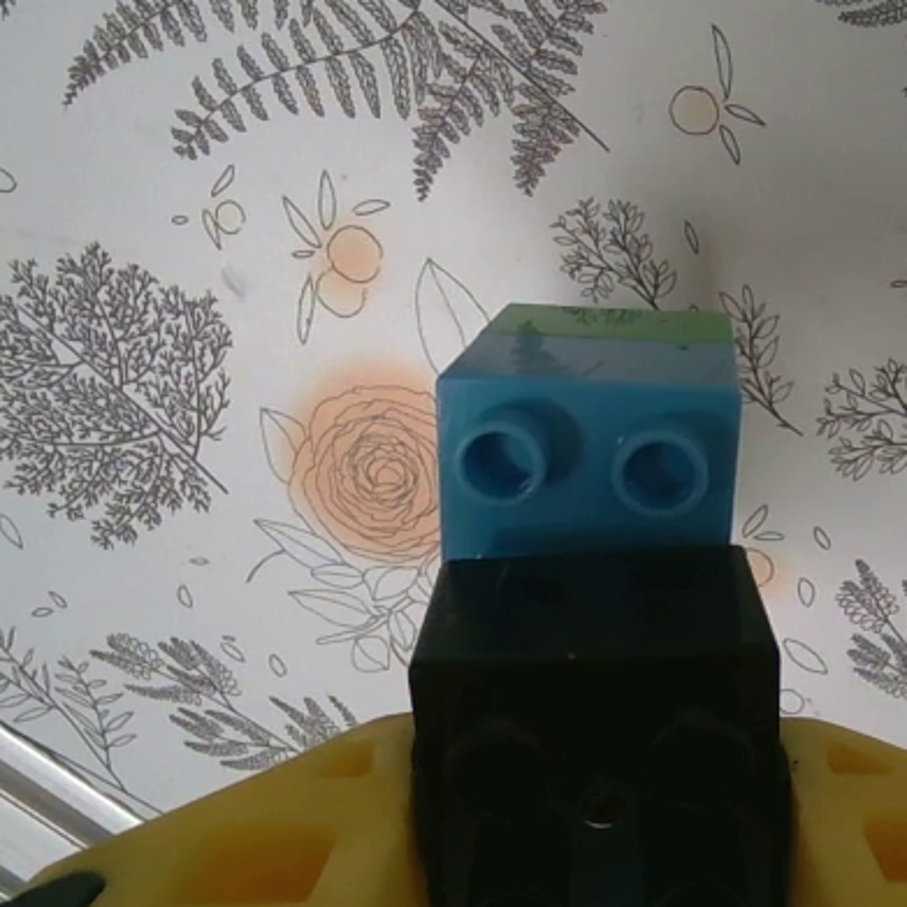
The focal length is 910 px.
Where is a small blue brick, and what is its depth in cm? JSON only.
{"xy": [588, 418], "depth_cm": 8.9}
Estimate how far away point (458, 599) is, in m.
0.09
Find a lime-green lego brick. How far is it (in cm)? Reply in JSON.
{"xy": [555, 321], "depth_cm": 11.8}
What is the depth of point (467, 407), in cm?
9.1
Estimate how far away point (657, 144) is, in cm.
15.8
